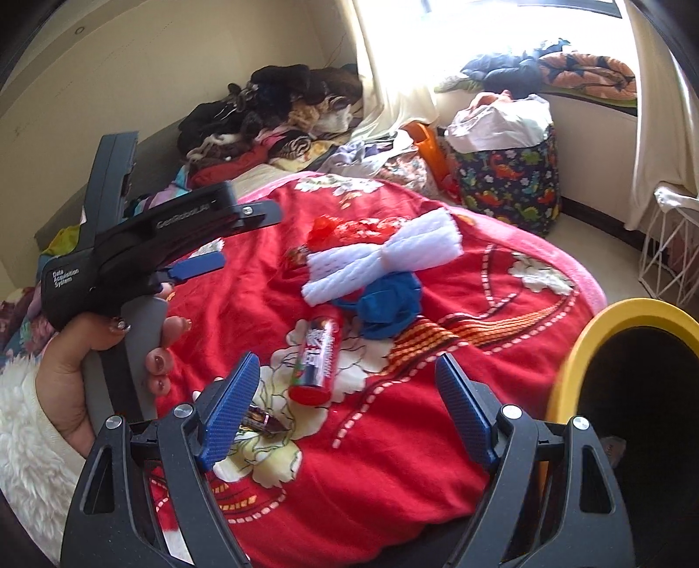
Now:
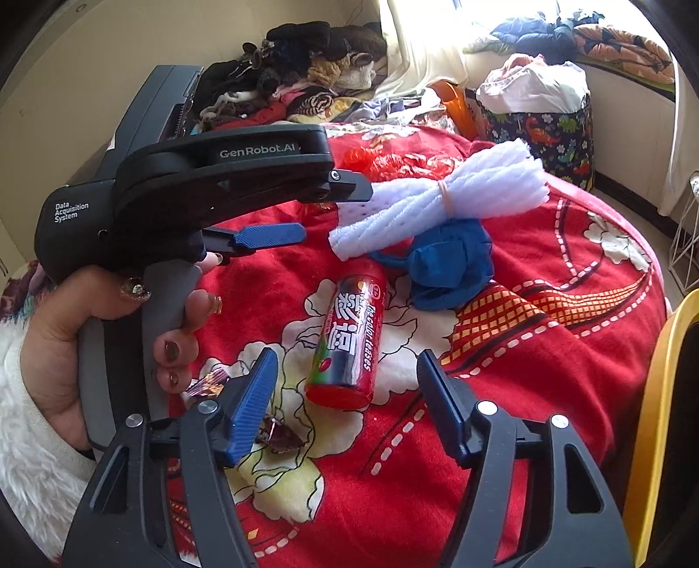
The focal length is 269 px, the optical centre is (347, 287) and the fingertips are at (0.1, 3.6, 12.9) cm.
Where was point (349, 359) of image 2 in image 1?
[315, 370]
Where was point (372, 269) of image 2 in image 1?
[333, 312]
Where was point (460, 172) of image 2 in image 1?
[395, 238]
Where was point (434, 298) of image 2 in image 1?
[377, 330]
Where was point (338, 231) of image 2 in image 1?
[308, 285]
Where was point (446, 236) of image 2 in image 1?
[384, 286]
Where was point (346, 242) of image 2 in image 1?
[314, 294]
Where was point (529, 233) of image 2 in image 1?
[460, 275]
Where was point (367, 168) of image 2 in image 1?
[330, 235]
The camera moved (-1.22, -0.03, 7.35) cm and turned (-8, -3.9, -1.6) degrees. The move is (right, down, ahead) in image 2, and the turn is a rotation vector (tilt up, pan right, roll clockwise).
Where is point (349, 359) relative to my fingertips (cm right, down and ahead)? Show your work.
In image 1: (315, 370)
Lens distortion: too large to triangulate
Depth ≈ 12.1 cm
Right of the camera ≈ 0.1 cm
Down from the camera ≈ 3.4 cm
From the fingertips = (right, down, depth) − fingertips = (0.1, 3.4, 12.1) − (0.1, 3.6, 12.9) = (0.0, -0.2, -0.8) cm
Is that point where the fingertips would close? yes
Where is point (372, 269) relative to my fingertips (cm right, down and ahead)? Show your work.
In image 1: (333, 312)
Lens distortion: small
Without the rotation = (333, 312) rotated by (8, 3.9, 1.6) degrees = (351, 274)
Parallax in x = 351 − 372 = -21 px
Pixels from centre = 351 − 347 = 4 px
Depth = (focal length × move right − pixels from centre × move ahead) / parallax = (269 × (-1.22) − 4 × 7.35) / (-21) = (-328.18 − 29.4) / (-21) = -357.58 / (-21) = 17.0 cm
Right of the camera = (x − centre x) × depth / focal length = (372 − 347) × 17.0 / 269 = 1.6 cm
Down from the camera = (y − centre y) × depth / focal length = (269 − 287) × 17.0 / 269 = -1.1 cm
From the fingertips = (right, down, depth) − fingertips = (1.6, -1.1, 17.0) − (0.1, 3.6, 12.9) = (1.5, -4.7, 4.1) cm
Is that point where the fingertips would close? no
